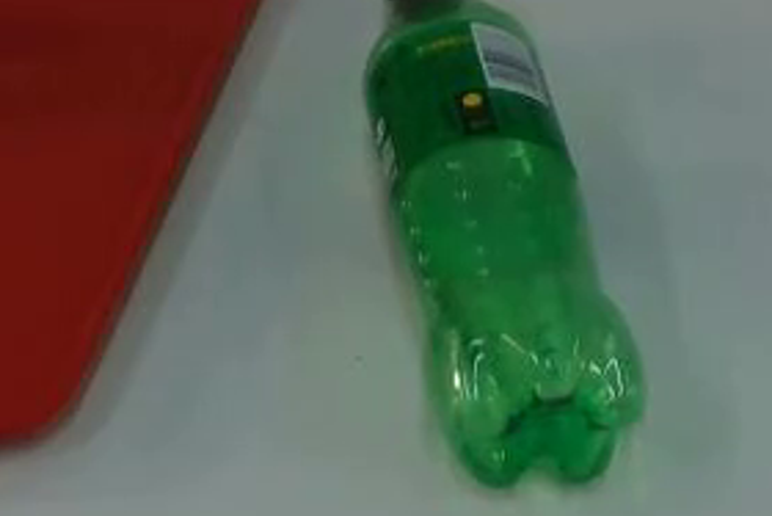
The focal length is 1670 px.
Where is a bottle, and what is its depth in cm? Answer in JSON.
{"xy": [533, 365], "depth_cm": 46.5}
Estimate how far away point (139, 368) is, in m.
0.531
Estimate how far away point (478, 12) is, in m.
0.551
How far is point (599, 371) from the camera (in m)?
0.469
